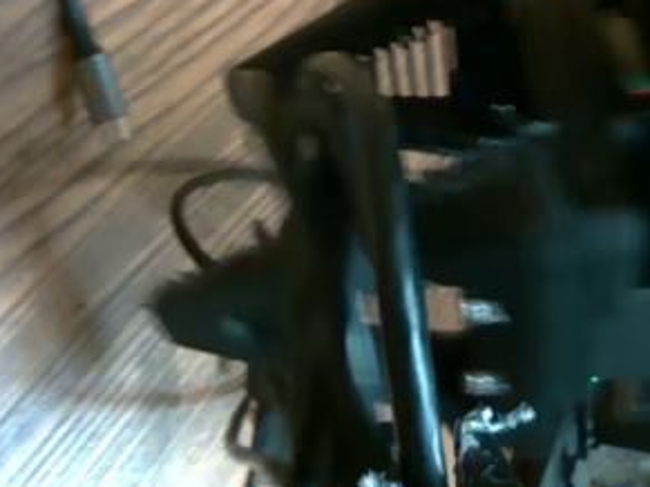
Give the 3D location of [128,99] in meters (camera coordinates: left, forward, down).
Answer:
(0.065, 0.259, -0.049)

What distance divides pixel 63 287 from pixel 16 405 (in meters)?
0.037

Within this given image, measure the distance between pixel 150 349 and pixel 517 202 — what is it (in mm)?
188

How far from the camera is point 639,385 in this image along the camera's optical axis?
132 millimetres

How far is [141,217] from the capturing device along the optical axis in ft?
0.871

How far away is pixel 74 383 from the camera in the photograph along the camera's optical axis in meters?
0.249

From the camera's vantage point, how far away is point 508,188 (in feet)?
0.364

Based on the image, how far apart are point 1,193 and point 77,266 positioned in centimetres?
3.3

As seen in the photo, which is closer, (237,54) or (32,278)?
(32,278)

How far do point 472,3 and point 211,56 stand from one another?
0.481ft

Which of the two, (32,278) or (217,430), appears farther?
(217,430)

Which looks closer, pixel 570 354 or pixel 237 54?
pixel 570 354

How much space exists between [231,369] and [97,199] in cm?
8.5

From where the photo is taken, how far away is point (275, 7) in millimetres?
307

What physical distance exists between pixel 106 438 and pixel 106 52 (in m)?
0.127

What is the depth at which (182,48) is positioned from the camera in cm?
27.4

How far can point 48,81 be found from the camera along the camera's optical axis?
240 millimetres

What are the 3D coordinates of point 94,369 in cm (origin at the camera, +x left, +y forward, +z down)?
(7.3, 25.4, 4.1)

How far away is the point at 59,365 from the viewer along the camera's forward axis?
0.805 feet

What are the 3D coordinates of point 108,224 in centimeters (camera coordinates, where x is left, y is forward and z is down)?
(7.0, 25.6, -0.7)

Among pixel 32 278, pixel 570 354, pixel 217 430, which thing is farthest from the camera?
pixel 217 430

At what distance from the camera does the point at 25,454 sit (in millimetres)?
239

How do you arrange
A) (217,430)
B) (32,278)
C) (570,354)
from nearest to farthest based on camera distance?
1. (570,354)
2. (32,278)
3. (217,430)
